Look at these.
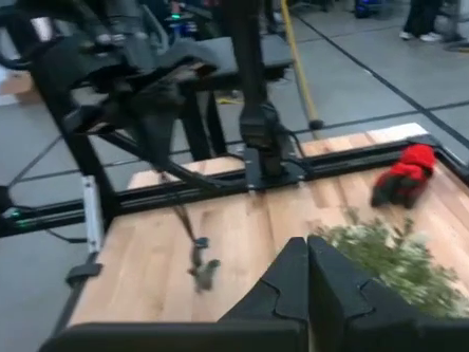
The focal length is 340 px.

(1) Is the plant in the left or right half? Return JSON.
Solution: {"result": "right"}
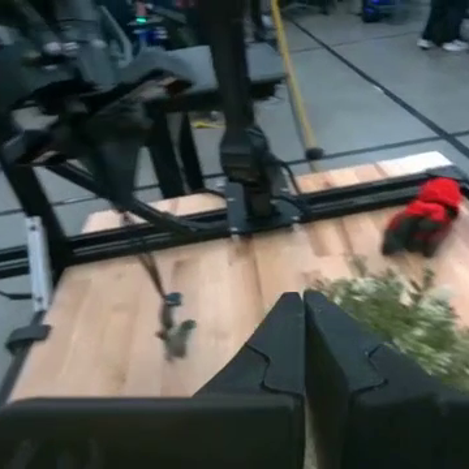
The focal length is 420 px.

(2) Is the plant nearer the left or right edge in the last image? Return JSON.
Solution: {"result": "right"}
